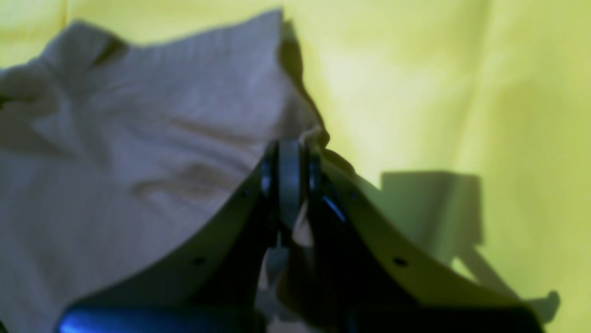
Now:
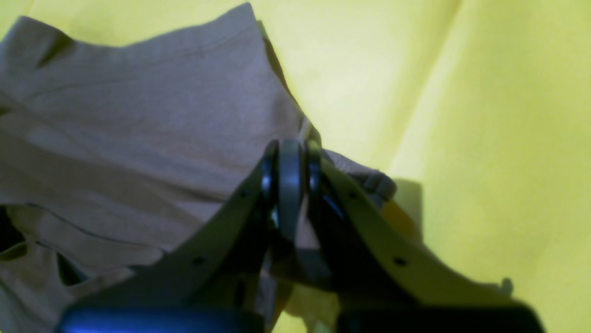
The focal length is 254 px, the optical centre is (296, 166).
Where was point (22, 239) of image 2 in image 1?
out of view
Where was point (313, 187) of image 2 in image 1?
on the gripper
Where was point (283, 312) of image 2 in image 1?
out of view
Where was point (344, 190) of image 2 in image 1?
on the gripper
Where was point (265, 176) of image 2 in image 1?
on the gripper
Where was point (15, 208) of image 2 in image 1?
out of view
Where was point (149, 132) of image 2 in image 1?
hidden
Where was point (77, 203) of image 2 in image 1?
out of view
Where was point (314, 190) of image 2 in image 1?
on the gripper
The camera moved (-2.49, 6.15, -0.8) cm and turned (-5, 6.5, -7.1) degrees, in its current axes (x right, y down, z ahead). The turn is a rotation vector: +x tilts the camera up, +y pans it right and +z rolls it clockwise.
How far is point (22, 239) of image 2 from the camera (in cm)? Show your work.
In image 1: out of view, so can't triangulate
Depth by eye ≈ 14.7 cm
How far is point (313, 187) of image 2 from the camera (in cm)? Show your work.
In image 1: it moves with the camera, so can't triangulate
Depth by eye ≈ 9.4 cm
